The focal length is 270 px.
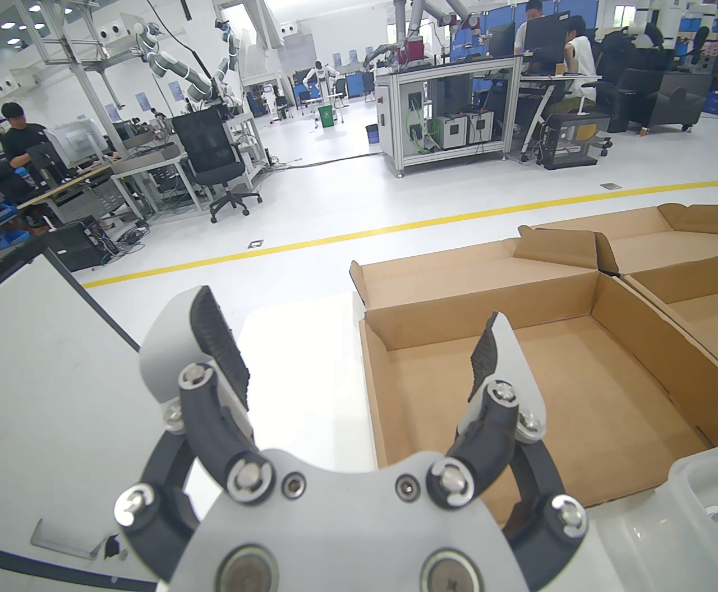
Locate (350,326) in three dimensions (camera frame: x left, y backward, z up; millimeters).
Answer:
(-3, -440, -44)

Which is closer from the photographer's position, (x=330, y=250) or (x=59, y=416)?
(x=59, y=416)

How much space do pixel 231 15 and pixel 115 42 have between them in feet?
4.909

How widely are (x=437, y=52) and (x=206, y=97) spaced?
114.35 inches

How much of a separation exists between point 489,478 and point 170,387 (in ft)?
0.308

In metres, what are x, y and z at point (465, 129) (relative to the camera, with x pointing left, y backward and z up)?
(-1.205, -2.684, 1.747)

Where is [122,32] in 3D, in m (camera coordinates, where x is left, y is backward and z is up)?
(2.780, -2.874, 3.272)

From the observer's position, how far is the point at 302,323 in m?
0.455

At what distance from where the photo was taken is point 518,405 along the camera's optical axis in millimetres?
75

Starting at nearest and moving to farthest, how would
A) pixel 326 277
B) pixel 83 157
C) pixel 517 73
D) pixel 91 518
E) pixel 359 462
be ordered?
pixel 359 462, pixel 91 518, pixel 326 277, pixel 517 73, pixel 83 157

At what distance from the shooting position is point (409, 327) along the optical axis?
357 mm

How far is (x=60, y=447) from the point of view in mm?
336

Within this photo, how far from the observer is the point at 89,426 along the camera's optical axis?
0.387 meters

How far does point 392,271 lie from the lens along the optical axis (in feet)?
1.841

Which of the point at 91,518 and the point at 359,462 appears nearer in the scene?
the point at 359,462

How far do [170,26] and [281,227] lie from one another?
4033 millimetres

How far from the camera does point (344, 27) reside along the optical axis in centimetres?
480.7

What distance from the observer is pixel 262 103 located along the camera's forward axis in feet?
18.438

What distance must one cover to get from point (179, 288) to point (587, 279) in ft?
7.385

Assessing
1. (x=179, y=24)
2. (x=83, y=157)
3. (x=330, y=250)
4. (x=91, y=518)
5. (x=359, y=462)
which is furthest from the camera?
(x=179, y=24)

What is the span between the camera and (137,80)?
346.4 cm

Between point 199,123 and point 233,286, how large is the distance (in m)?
1.932
